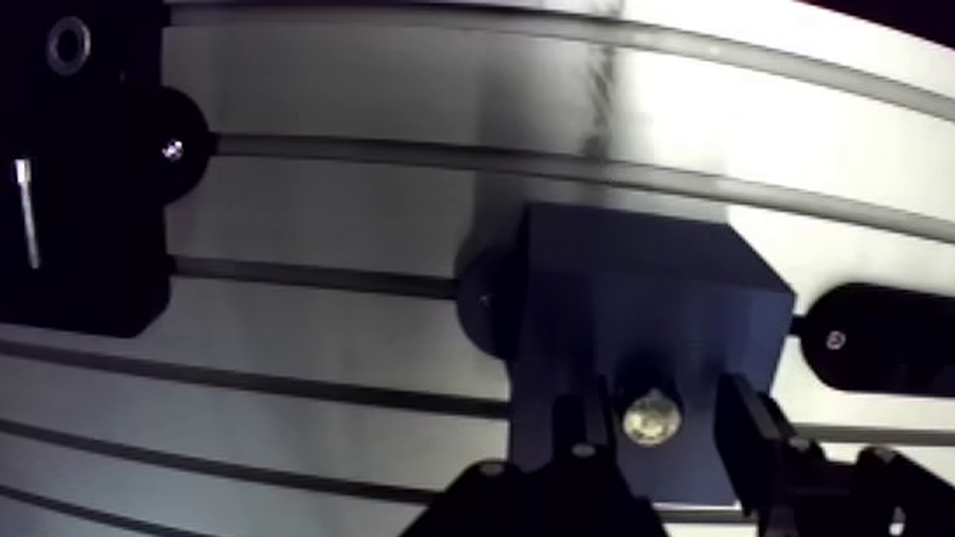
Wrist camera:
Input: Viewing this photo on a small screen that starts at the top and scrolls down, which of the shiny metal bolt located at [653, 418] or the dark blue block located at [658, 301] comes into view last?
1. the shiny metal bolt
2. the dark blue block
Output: 1. the shiny metal bolt
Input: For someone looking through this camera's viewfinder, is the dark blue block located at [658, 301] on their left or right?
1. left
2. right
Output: 2. right
